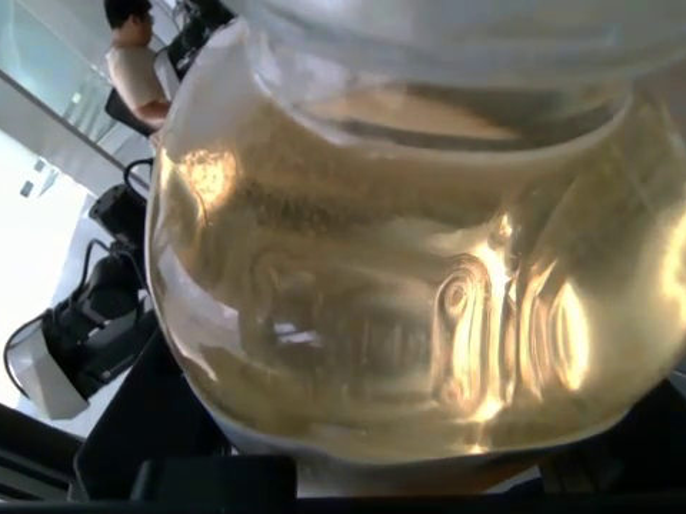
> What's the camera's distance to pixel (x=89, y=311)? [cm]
53.4 centimeters.
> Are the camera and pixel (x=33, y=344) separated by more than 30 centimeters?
Yes.
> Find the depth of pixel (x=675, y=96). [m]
0.638 meters.
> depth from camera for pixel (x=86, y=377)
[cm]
56.5 centimeters.
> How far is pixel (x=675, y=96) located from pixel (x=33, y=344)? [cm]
88.0 centimeters.
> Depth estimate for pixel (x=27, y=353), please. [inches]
20.8 inches.
